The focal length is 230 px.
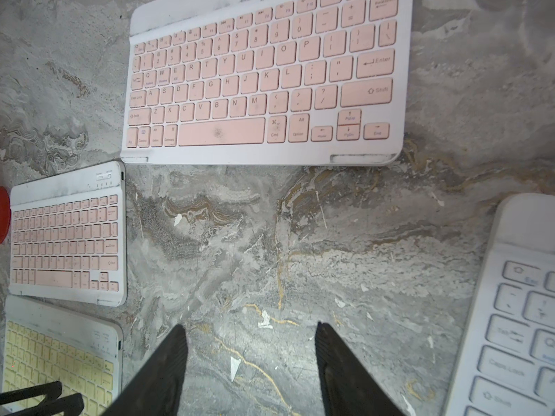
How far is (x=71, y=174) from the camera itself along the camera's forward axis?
271 mm

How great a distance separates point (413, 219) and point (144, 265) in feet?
0.802

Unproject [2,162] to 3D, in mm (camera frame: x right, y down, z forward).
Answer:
(-451, -70, 334)

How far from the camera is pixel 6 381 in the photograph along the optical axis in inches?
11.85

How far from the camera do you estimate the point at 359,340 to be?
0.549 feet

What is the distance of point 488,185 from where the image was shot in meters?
0.153

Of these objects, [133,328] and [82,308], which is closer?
[133,328]

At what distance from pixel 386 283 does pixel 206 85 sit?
0.207 metres

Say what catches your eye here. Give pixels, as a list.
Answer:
- white keypad (548, 320)

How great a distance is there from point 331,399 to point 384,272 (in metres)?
0.099

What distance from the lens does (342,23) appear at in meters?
0.173

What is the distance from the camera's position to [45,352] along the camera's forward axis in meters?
0.273

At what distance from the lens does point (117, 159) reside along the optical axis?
0.251 m

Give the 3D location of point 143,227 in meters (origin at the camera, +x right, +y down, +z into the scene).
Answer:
(-0.144, 0.019, 0.235)

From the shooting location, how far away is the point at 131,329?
23.2 centimetres

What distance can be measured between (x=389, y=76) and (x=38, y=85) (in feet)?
1.520

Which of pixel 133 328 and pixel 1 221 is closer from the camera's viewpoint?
pixel 133 328

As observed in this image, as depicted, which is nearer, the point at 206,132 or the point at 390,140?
the point at 390,140
